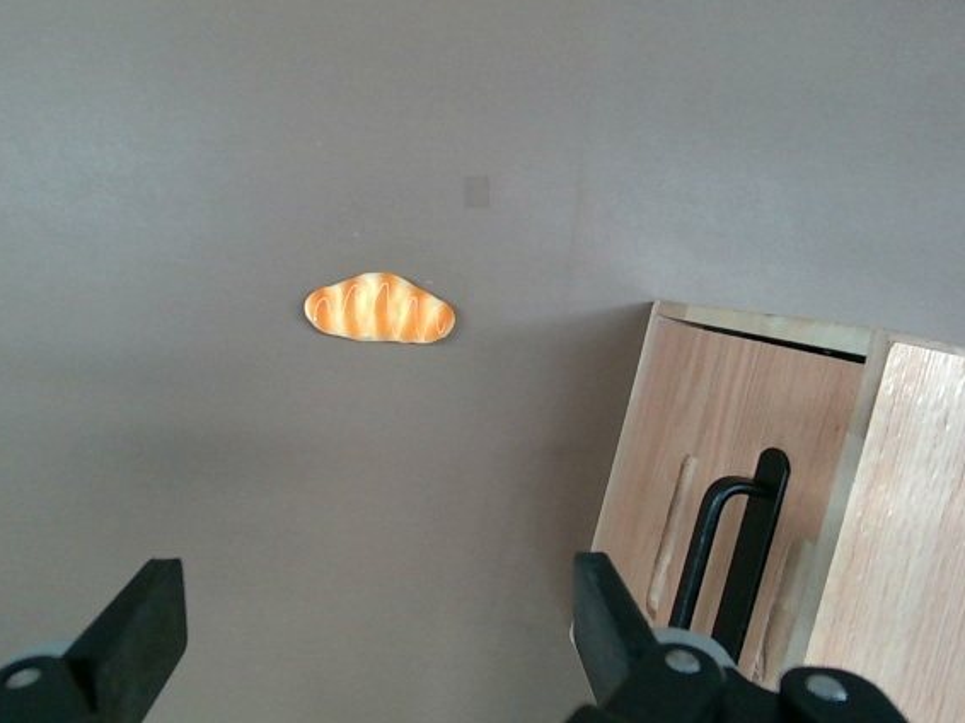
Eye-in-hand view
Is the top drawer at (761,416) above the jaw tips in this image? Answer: Yes.
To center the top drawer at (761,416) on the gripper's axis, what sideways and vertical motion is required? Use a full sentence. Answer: The sideways and vertical offset from the gripper's axis to the top drawer at (761,416) is 21 cm right and 4 cm down.
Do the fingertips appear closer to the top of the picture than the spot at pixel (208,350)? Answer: No.
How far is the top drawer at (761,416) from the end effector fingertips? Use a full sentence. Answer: The top drawer at (761,416) sits 31 cm from the gripper's fingertips.
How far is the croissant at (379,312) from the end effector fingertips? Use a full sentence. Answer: The croissant at (379,312) sits 43 cm from the gripper's fingertips.
